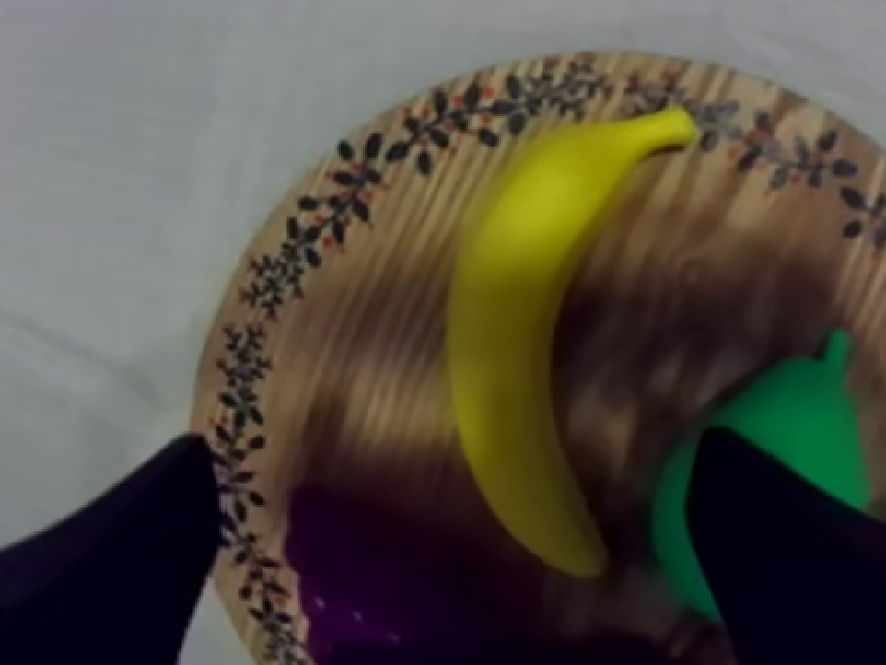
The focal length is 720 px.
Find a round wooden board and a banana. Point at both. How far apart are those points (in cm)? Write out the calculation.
Round wooden board: pixel (778, 238), depth ≈ 22.3 cm
Banana: pixel (542, 207), depth ≈ 21.3 cm
Gap across the image ≈ 8.4 cm
Depth gap = 22.3 − 21.3 = 1.0 cm
Distance = √(gap across the image² + depth gap²) = √(8.4² + 1.0²) = 8.5 cm
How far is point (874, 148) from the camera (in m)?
0.207
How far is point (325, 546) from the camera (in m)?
0.243
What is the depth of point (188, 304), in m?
0.285
